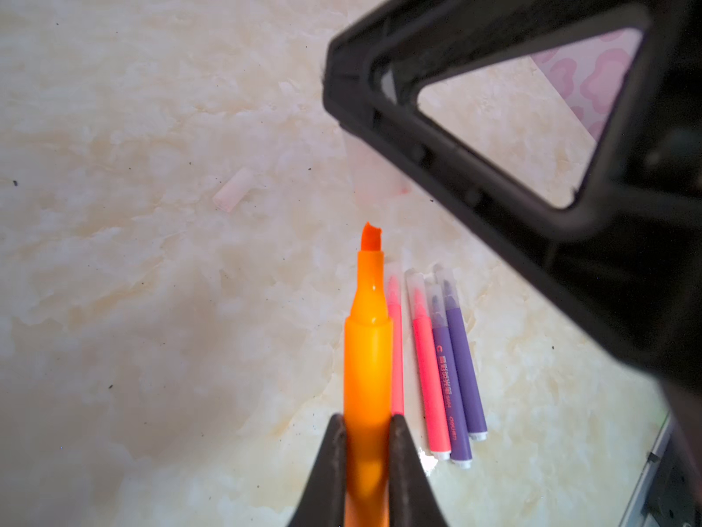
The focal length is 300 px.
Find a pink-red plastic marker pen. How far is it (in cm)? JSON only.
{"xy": [427, 365], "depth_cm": 23.8}
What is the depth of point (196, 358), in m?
0.20
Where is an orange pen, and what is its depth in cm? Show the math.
Position in the image: (360, 423)
Edge pixels: (343, 375), (391, 375)
Size in the image = 391 − 343 = 48 px
Actual size ≈ 1.3 cm
Depth = focal length × actual size / size in the image = 300 × 1.3 / 48 = 8.1 cm
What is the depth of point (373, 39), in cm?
6.4
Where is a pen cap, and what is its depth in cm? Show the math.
Position in the image: (416, 286)
Edge pixels: (413, 269), (420, 318)
Size in the image = √((420 − 413)² + (318 − 269)²) = 49 px
Actual size ≈ 4.3 cm
Depth = focal length × actual size / size in the image = 300 × 4.3 / 49 = 26.3 cm
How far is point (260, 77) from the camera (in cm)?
29.6
